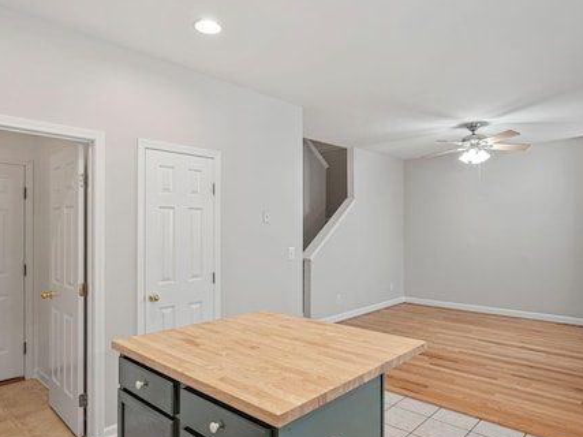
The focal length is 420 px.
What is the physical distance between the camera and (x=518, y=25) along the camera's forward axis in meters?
2.55

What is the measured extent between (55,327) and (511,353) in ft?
15.0

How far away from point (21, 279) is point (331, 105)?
3.42 metres

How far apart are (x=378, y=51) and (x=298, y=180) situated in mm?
1636

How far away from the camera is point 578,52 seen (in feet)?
9.56

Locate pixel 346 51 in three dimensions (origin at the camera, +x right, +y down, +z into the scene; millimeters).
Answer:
(393, -1194, 2990)

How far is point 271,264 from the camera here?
399 centimetres

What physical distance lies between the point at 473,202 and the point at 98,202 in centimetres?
591

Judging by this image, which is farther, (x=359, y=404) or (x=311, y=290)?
(x=311, y=290)

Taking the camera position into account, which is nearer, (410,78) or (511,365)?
(410,78)

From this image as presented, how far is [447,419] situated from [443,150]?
4.69 m

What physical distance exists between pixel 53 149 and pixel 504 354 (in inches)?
193

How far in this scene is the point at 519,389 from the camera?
11.8ft

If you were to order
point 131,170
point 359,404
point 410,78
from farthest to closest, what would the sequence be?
point 410,78 → point 131,170 → point 359,404

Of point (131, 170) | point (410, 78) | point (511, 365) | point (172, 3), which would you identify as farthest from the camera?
point (511, 365)

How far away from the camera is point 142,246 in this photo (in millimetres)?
3011

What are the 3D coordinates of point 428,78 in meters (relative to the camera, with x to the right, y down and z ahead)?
(1.15, -1.17, 3.49)

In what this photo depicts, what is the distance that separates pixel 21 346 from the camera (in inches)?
155

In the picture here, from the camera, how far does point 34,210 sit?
4.00m

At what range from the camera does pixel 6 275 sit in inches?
153

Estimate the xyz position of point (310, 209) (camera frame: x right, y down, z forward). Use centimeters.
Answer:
(36, -16, 765)

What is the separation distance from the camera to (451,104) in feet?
13.7

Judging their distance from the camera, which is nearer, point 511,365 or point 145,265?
point 145,265
